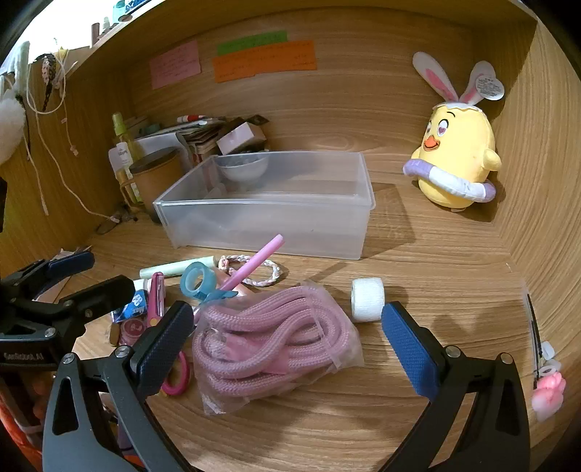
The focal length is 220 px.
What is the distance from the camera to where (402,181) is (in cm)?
38.5

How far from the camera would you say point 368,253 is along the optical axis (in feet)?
0.823

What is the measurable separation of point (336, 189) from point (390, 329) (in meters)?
0.289

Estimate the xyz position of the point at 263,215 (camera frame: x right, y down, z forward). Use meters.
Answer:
(-0.023, -0.027, 0.230)

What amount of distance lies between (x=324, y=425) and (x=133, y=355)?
13.6cm

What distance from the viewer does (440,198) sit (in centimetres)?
27.5

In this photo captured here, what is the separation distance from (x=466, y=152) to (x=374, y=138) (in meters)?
0.199

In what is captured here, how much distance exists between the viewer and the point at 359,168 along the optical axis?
0.300 meters

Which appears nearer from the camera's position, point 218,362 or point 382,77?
point 218,362

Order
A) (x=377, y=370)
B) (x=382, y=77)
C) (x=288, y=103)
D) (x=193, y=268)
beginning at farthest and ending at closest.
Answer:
(x=288, y=103), (x=382, y=77), (x=193, y=268), (x=377, y=370)

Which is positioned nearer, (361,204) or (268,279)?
(361,204)

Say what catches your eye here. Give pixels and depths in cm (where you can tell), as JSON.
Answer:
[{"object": "clear plastic bin", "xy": [268, 222]}, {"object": "pink charm", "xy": [548, 392]}, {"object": "bagged pink cord", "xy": [272, 344]}, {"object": "yellow plush chick", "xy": [457, 159], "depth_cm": 22.6}, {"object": "white tape roll", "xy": [367, 299], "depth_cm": 16.5}]

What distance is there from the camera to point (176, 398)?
0.138 m

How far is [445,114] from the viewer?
23.1 cm

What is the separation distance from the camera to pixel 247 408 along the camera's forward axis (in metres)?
0.135

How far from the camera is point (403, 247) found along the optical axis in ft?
0.825

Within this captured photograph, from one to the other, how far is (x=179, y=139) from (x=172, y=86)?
21.3 cm

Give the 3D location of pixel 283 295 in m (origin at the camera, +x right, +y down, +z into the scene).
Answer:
(-0.002, 0.042, 0.174)
